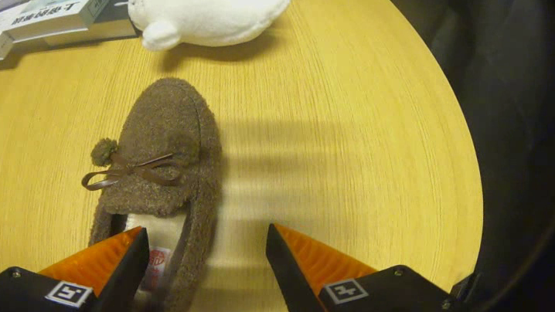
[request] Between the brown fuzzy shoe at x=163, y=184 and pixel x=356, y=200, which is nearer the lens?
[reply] The brown fuzzy shoe at x=163, y=184, by the look of it.
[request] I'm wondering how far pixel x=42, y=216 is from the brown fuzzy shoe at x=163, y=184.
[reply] Around 18.0 cm.
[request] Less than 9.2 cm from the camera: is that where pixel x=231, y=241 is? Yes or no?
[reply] no
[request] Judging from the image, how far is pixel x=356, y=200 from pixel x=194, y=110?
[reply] I get 17.7 cm.
